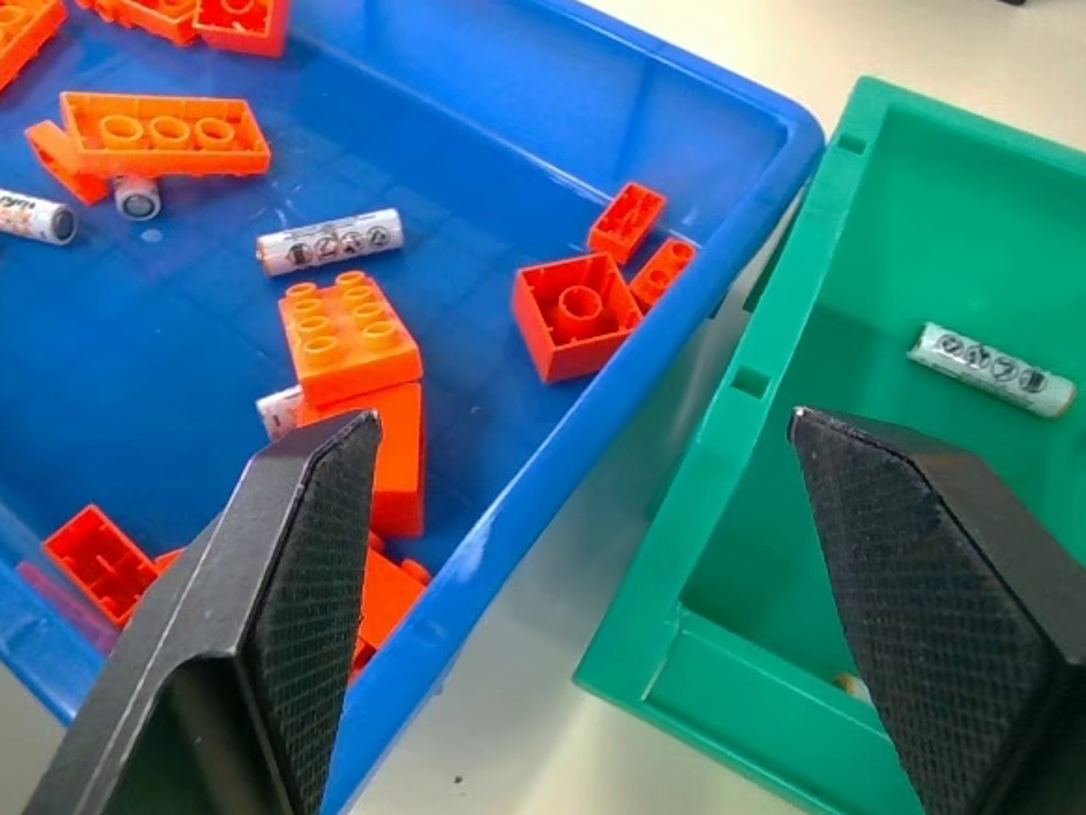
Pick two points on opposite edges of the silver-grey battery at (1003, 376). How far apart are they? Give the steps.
Physical size ≈ 4.9 cm
Edge pixels: (920, 340), (1069, 404)
Size in the image = √((1069 − 920)² + (404 − 340)²) = 162 px
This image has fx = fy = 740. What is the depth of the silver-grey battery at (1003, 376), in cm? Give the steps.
Depth = focal length × physical size / size in the image = 740 × 4.9 / 162 = 22.4 cm
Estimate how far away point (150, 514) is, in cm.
20.0
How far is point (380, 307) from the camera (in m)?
0.214
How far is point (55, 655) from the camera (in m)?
0.127
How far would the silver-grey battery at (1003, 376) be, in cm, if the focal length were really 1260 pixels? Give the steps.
Depth = focal length × physical size / size in the image = 1260 × 4.9 / 162 = 38.1 cm
